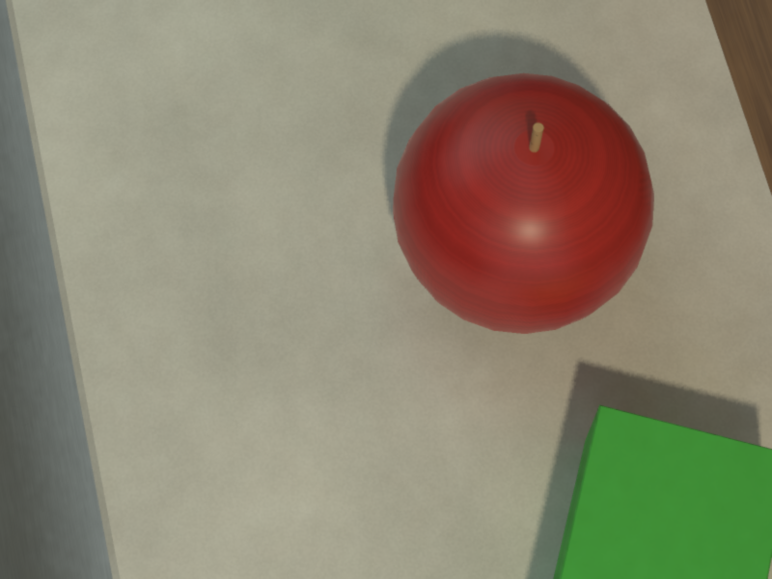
The estimated depth of the spot at 194,316 from the camera is forty-six centimetres.
Out of the spot at 689,101 and the spot at 614,237, the one further from the camera is the spot at 689,101.
As for the spot at 711,140 and the spot at 647,575, the farther away is the spot at 711,140.
Relative to the camera, the spot at 472,106 sits at a depth of forty-two centimetres.
The photo places the spot at 762,106 at a depth of forty-seven centimetres.
Between the spot at 762,106 and the spot at 614,237, the distance is eight centimetres.
